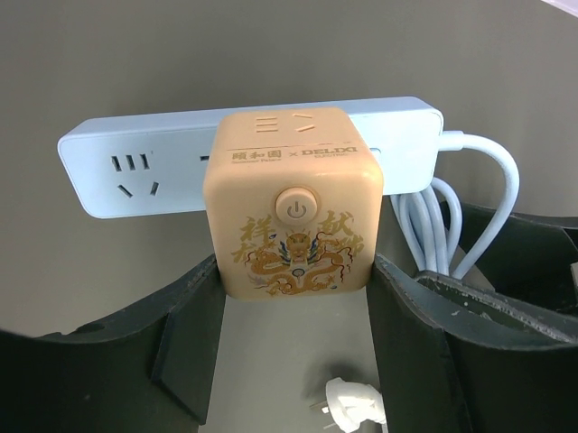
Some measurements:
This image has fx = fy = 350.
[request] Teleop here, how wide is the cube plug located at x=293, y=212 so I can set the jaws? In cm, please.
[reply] 5.7
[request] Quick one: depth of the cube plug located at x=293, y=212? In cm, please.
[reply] 11.4
